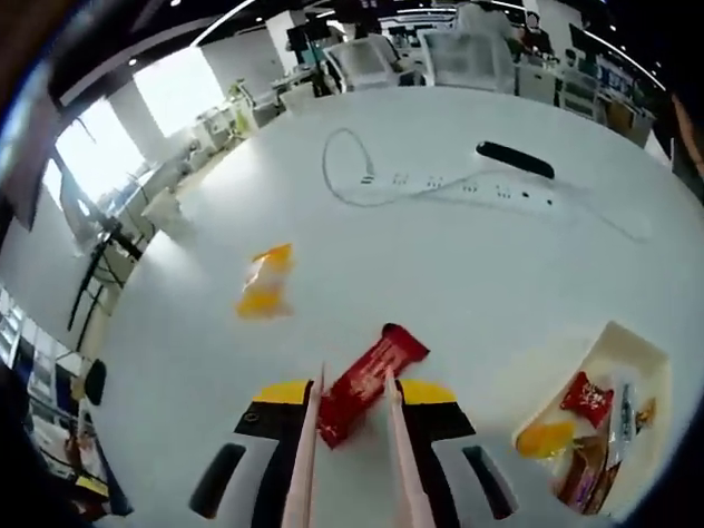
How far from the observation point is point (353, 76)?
4.520ft

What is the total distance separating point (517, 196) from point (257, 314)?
12.15 inches

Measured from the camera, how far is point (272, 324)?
200 millimetres

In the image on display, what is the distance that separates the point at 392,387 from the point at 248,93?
12.266 ft

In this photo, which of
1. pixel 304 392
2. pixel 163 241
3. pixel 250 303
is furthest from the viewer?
pixel 163 241

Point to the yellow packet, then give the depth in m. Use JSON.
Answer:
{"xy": [265, 281], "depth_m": 0.205}

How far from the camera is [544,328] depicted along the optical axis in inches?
5.30

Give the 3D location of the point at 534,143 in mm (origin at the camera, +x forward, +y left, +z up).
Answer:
(282, -316, 215)

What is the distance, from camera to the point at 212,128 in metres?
3.089

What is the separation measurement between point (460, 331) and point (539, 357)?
6.9cm

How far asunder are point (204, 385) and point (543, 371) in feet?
0.958

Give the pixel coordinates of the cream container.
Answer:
(618, 374)

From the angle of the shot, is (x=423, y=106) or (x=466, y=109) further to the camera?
(x=423, y=106)

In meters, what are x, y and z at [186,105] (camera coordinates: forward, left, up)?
(2.819, 3.049, 2.966)

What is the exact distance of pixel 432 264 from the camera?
7.74 inches

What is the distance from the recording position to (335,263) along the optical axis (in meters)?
0.224

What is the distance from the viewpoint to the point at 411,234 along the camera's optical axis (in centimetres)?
22.2

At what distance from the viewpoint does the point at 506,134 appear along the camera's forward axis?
0.310 metres

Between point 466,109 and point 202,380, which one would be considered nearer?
point 202,380

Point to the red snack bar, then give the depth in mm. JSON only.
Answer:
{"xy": [368, 380], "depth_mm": 142}
